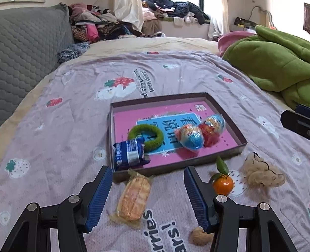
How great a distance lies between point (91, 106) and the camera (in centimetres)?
44.9

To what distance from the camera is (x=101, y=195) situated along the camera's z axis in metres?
0.090

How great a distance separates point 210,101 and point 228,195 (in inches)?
11.69

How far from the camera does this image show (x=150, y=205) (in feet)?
0.778

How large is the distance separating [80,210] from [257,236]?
0.308 feet

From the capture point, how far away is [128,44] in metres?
1.177

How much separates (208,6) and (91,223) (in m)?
3.719

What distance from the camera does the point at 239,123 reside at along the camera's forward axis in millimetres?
400

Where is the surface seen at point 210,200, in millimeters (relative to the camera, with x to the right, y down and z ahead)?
(32, 42, 77)

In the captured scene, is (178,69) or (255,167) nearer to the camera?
(255,167)

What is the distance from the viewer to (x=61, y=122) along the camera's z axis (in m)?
0.393

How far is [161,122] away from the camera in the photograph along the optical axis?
0.399 m

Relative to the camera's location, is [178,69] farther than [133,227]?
Yes

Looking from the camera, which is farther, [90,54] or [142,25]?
[142,25]

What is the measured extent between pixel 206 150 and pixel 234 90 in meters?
0.345

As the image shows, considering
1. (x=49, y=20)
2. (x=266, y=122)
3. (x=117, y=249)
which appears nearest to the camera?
(x=117, y=249)

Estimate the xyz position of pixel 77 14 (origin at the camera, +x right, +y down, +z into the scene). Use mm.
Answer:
(-902, -1344, 1280)

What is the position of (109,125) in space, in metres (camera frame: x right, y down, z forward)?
(-0.109, -0.002, 0.354)

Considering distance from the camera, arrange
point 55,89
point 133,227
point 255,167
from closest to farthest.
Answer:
point 133,227, point 255,167, point 55,89

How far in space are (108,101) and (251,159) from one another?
1.411 ft

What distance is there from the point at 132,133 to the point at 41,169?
23.6cm

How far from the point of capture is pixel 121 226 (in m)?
0.202

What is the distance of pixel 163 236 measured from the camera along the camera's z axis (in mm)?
194
